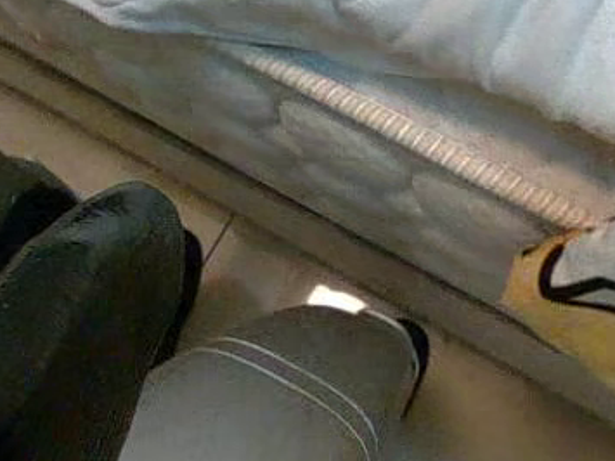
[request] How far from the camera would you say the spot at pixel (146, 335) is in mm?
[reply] 92
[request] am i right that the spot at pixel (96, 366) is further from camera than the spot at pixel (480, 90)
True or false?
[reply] False
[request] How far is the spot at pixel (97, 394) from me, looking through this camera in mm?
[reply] 77
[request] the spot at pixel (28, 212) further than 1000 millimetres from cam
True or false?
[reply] False
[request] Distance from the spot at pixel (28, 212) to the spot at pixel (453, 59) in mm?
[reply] 343
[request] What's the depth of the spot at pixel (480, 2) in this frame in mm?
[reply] 209
